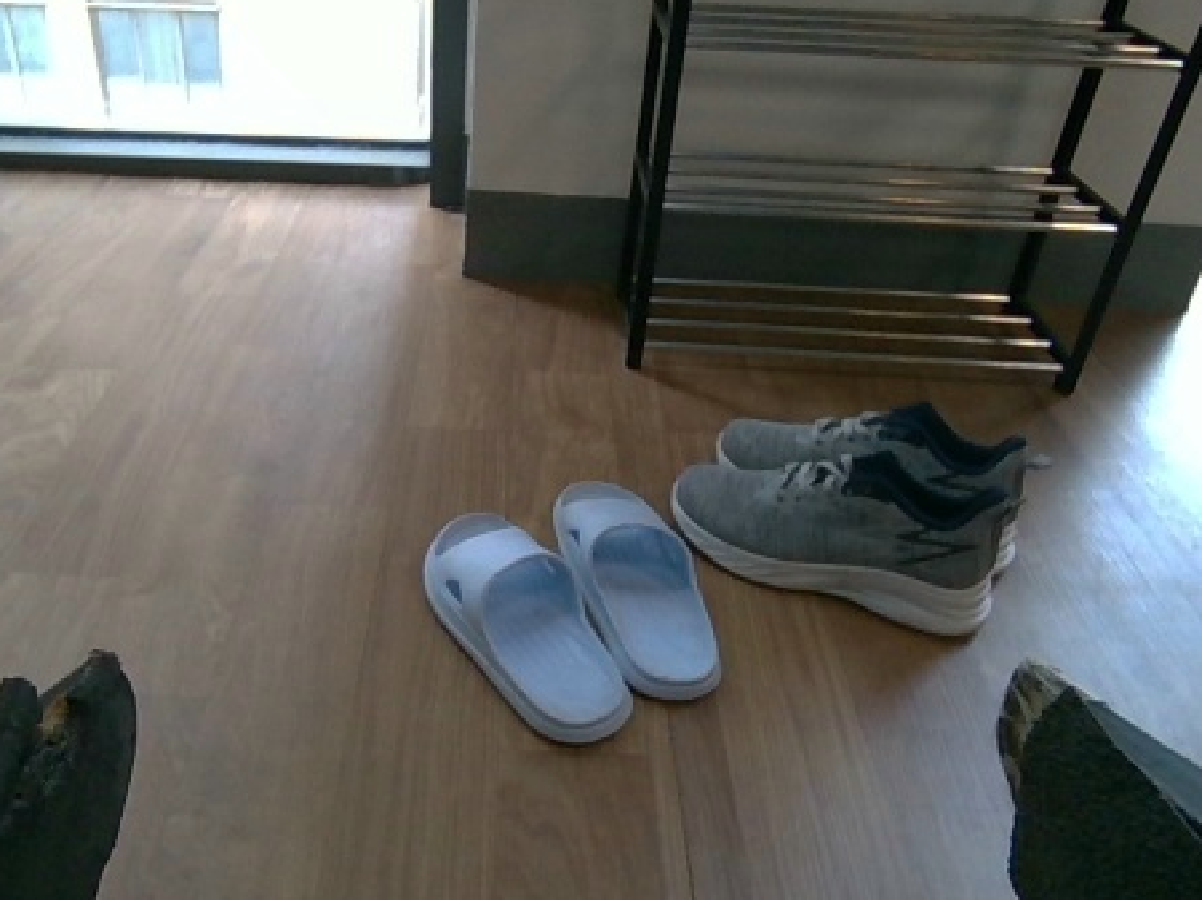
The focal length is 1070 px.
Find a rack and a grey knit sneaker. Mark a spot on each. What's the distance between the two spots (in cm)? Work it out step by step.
Rack: at (986, 329), depth: about 128.1 cm
Grey knit sneaker: at (850, 530), depth: about 83.1 cm
Difference in the image plane: about 39.4 cm
Depth difference = 128.1 - 83.1 = 45.0 cm
Straight-line distance = sqrt(difference in the image plane^2 + depth difference^2) = sqrt(39.4^2 + 45.0^2) = 59.8 cm
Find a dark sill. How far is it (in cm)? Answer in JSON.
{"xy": [116, 156], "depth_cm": 177.3}
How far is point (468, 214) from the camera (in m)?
1.355
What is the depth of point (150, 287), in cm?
137.9
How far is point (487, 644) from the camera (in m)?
0.780
